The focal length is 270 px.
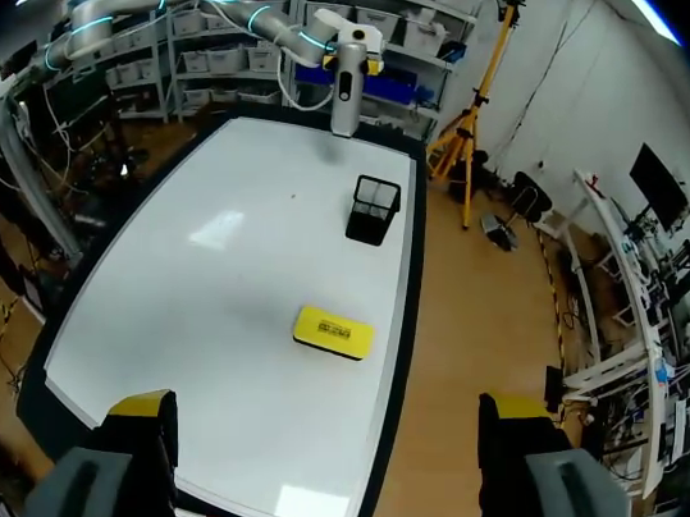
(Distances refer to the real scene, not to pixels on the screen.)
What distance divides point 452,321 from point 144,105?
11.650 feet

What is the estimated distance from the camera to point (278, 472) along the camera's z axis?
10.14 inches

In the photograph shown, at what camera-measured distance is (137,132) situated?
199.7 cm

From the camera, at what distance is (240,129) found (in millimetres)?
694

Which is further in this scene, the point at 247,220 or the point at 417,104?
the point at 417,104

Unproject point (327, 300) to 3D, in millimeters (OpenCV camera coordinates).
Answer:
(-28, 66, 425)

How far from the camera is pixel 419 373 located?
1.173 meters

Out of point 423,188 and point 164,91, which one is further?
point 164,91

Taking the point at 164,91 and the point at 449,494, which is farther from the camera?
the point at 164,91

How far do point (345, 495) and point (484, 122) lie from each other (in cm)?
273.6

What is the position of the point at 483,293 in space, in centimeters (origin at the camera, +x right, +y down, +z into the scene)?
(86.9, 20.4, 152.5)

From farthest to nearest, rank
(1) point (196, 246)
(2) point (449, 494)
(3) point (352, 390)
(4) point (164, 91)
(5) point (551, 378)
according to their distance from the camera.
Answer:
(4) point (164, 91) → (5) point (551, 378) → (2) point (449, 494) → (1) point (196, 246) → (3) point (352, 390)

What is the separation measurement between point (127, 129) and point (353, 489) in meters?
3.510

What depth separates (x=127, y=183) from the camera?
1.488 m

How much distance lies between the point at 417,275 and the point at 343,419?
287mm

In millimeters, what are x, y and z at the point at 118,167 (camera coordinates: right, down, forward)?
(-1858, -823, 1563)

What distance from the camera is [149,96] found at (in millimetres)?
1938

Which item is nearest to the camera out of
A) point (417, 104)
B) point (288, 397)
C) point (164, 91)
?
point (288, 397)

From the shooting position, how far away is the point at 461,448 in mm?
957

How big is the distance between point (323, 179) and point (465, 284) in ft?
4.166

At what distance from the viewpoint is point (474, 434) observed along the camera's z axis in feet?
3.297

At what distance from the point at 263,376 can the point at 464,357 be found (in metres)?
1.232

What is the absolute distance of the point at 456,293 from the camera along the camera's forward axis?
1.488m
